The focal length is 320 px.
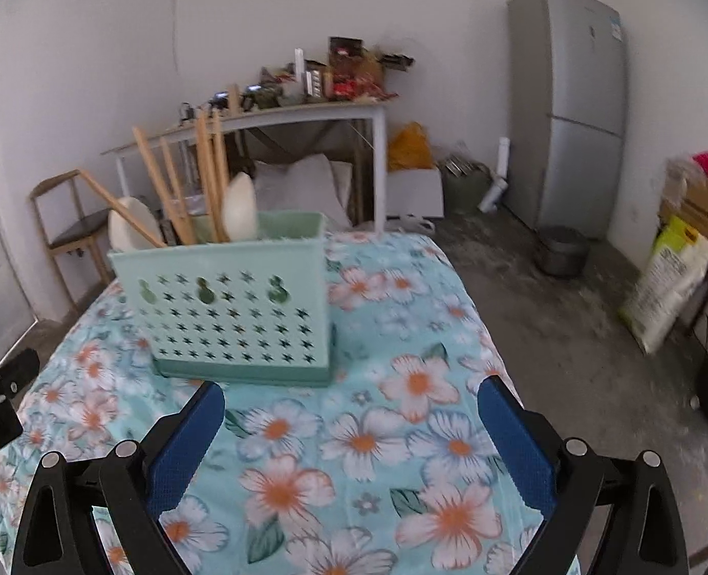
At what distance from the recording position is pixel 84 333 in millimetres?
317

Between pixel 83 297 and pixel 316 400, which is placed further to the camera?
pixel 83 297

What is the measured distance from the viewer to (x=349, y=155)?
5.932 feet

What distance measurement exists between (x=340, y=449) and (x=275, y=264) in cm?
14.5

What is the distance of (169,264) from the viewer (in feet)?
0.688

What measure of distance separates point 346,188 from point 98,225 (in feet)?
4.114

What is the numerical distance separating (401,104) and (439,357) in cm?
209.6

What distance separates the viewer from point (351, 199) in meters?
1.652

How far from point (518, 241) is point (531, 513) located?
174.9cm

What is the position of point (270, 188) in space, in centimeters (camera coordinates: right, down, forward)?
(-40.0, -47.7, 142.6)

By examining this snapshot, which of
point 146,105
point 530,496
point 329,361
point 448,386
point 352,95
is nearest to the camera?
point 530,496

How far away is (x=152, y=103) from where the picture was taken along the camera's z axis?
5.537ft

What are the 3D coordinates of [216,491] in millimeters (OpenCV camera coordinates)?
(-100, 149, 179)

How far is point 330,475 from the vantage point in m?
0.197

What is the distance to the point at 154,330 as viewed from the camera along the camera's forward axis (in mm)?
249

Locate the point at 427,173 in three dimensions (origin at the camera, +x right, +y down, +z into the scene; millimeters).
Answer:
(435, -673, 1744)

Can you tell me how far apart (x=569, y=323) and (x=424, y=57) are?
186.1 centimetres

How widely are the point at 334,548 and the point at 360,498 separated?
42 millimetres

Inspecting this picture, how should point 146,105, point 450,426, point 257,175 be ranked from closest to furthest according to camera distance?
point 450,426 → point 257,175 → point 146,105

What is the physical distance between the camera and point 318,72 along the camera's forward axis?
1153 mm

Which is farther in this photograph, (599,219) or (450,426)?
(599,219)

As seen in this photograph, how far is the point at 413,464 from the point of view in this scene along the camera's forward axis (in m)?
0.199

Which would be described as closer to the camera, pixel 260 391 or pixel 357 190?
pixel 260 391
